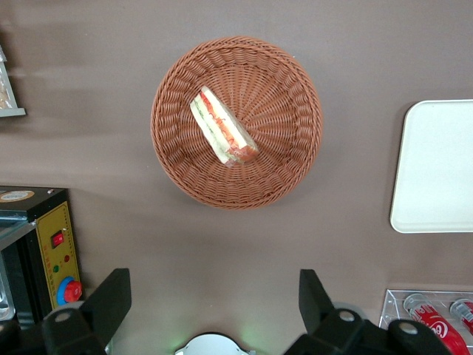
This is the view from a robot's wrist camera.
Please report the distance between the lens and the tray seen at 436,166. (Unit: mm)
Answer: 554
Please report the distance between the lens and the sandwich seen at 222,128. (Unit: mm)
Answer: 444
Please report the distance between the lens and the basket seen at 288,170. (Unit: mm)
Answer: 531
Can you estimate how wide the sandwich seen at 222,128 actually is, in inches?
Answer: 2.3
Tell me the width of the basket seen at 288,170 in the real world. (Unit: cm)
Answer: 28.9
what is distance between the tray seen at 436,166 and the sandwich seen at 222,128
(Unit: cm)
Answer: 42.7
